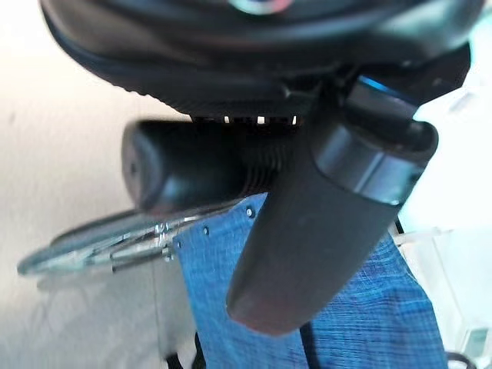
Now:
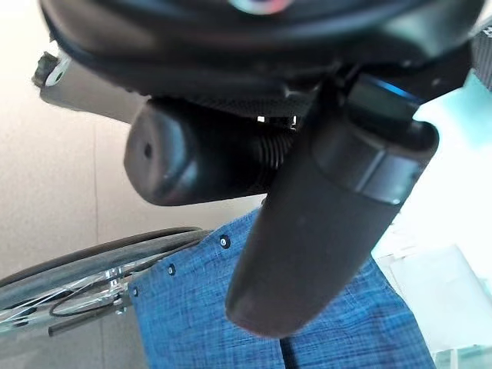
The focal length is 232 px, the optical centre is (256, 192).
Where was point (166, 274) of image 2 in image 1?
[202, 234]
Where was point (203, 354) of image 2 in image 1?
hidden
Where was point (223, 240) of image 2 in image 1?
[249, 210]
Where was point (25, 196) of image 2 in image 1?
[85, 155]
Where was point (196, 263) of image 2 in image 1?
[227, 228]
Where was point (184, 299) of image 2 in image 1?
[216, 257]
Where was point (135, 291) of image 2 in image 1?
[178, 244]
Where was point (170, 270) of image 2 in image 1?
[205, 231]
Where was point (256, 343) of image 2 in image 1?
hidden
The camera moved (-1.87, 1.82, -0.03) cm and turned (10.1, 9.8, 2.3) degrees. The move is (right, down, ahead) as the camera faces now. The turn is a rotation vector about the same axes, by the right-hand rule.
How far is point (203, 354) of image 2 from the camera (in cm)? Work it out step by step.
Same point in image 1: hidden, so can't triangulate
Depth by eye ≈ 27.4 cm
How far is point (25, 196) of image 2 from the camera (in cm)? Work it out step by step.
Same point in image 1: (85, 155)
Lens distortion: small
With the camera's turn undone = (85, 155) rotated by (-10.1, -9.8, -2.3) degrees = (16, 202)
Disparity in x = 16 - 25 = -9 px, too small to triangulate
Depth by eye ≈ 59.0 cm
